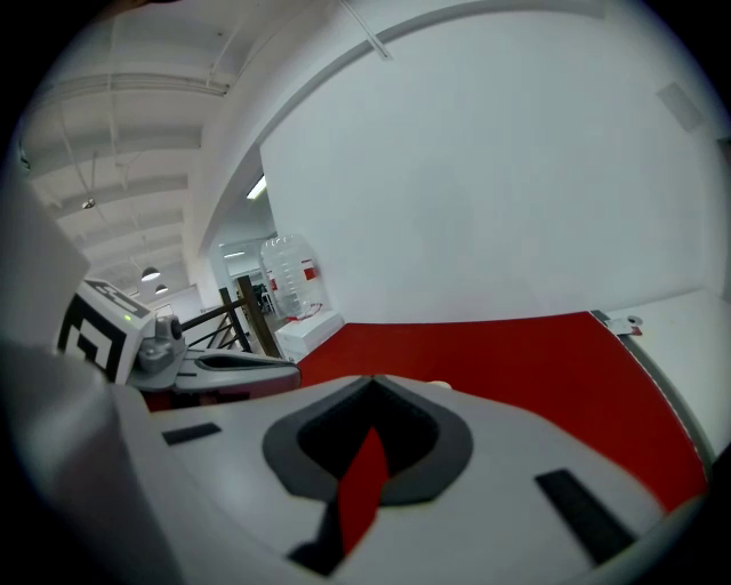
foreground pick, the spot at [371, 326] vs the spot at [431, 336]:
spot at [431, 336]
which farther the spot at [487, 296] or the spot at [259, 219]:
spot at [259, 219]
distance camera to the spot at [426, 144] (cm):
50.6
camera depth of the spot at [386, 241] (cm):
71.2
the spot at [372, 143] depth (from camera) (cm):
59.3
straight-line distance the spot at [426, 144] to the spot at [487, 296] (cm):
61.4
